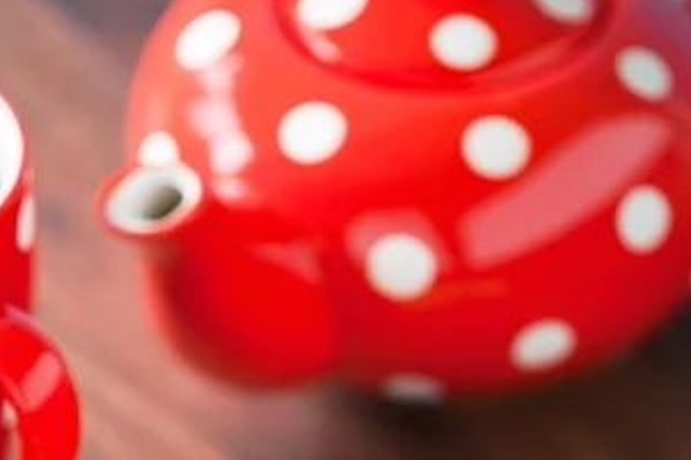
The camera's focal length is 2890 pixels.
**Where along the depth axis is the teapot spout near 149,202, counting from the camera in cm?**
81.8

